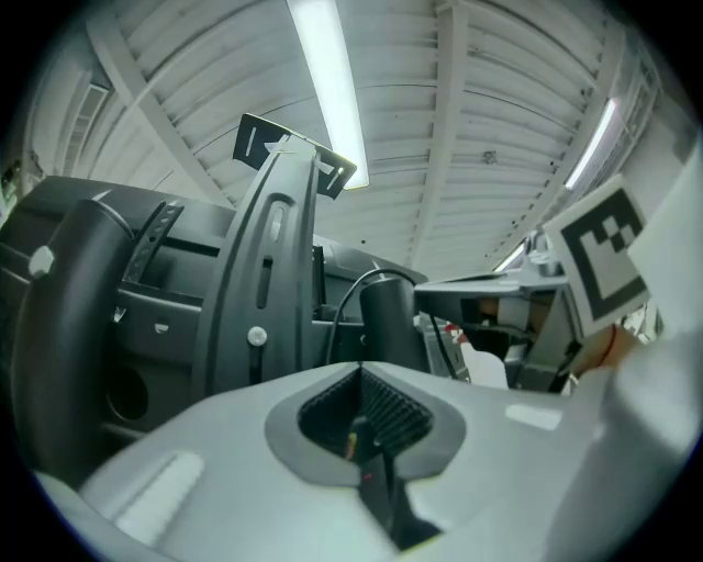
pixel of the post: (390, 317)
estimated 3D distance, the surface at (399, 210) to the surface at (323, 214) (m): 0.8
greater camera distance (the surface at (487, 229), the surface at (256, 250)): surface at (487, 229)
